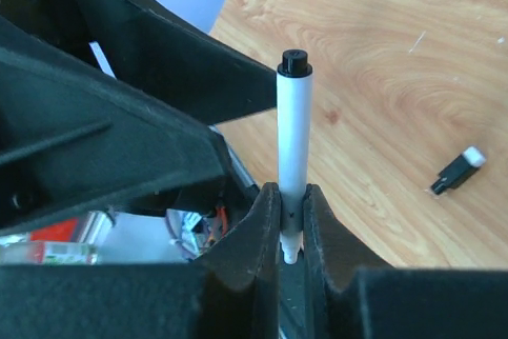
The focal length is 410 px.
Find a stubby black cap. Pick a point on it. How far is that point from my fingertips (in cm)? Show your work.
Where the fingertips would meet: at (279, 192), depth ≈ 14.9 cm
Stubby black cap: at (455, 174), depth ≈ 27.8 cm
Ahead = object depth − fingertip depth = 27.8 − 14.9 = 12.9 cm
Right of the fingertips ≈ 11.5 cm
Down from the fingertips ≈ 0.5 cm
Distance = √(ahead² + right² + down²) = √(12.9² + 11.5² + 0.5²) = 17.3 cm
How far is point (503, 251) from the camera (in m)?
0.254
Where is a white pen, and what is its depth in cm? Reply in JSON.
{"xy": [295, 137], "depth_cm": 12.2}
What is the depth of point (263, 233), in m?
0.096
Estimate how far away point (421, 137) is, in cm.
31.9
